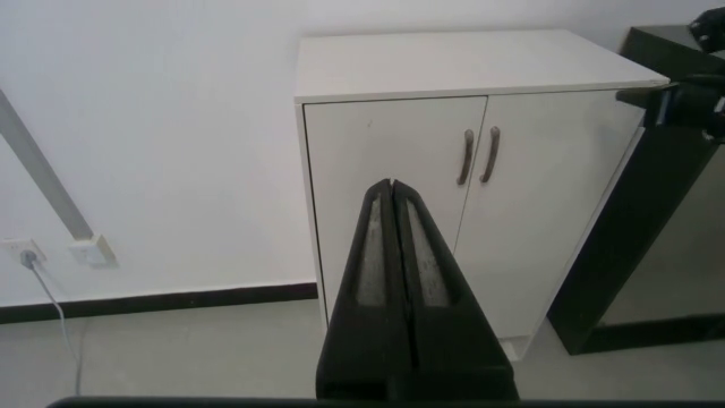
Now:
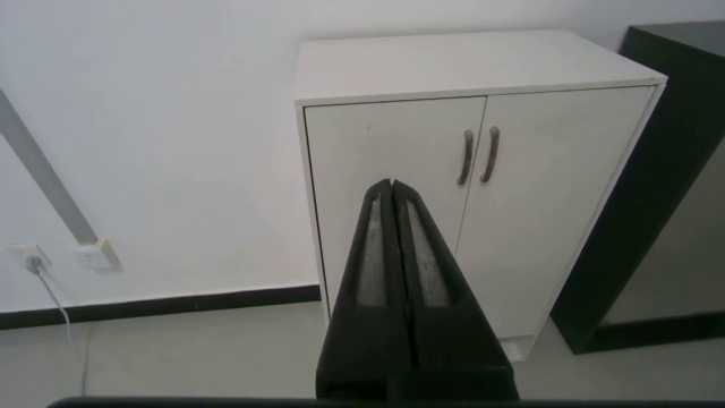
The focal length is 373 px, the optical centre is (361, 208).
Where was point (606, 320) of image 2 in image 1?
[603, 321]
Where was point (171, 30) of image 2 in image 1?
[169, 24]
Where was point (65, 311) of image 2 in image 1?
[59, 306]
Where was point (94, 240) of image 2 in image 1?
[90, 236]
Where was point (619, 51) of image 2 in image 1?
[620, 52]
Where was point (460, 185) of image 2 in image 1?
[459, 185]
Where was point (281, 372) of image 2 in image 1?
[277, 370]
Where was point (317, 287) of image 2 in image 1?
[314, 285]
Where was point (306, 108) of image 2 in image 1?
[305, 105]
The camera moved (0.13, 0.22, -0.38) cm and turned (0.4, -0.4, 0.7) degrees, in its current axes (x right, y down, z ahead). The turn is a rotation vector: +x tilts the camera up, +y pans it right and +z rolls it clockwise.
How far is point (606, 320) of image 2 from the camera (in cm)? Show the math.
In image 1: (603, 321)
Lens distortion: small
Without the rotation = (603, 321) rotated by (-0.4, 0.4, -0.7) degrees = (609, 321)
Shift in x = 609 − 606 = 3 px, too small to triangulate
Estimated depth ≈ 84.3 cm
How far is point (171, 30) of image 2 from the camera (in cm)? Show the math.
In image 1: (169, 24)
Lens distortion: small
Without the rotation = (169, 24) rotated by (-0.4, 0.4, -0.7) degrees = (171, 30)
Shift in x = 171 − 171 = 0 px, too small to triangulate
Estimated depth ≈ 61.6 cm
